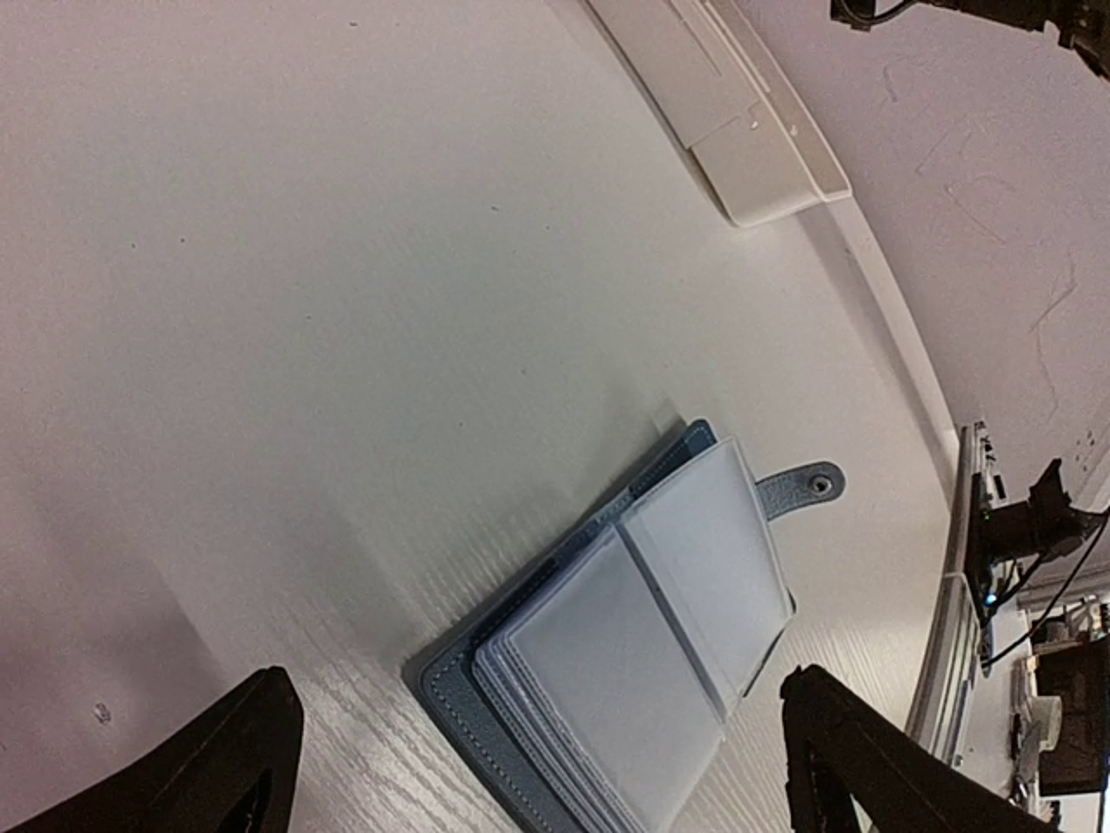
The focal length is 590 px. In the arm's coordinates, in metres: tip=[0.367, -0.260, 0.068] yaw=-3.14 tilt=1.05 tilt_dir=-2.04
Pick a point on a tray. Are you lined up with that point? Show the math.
Tray: pixel (746, 167)
Going straight down, the gripper lands at: (388, 693)
Gap right in the picture ≈ 0.165 m
Gap up in the picture ≈ 0.268 m
Picture right, in the arm's axes = (cos(yaw), sin(yaw)) = (cos(-3.14), sin(-3.14)) = (-1.000, -0.002)
Picture up, in the arm's axes = (-sin(yaw), cos(yaw)) = (0.002, -1.000)
Move = gap right × picture right + gap up × picture up = 0.165 × (-1.000, -0.002) + 0.268 × (0.002, -1.000) = (-0.164, -0.268) m
New position = tip + move = (0.367, -0.260) + (-0.164, -0.268) = (0.203, -0.528) m
Distance to move = √((-0.164)² + (-0.268)²) = 0.314 m
Lined up (within 0.02 m)? 0.314 ≥ 0.02, so no
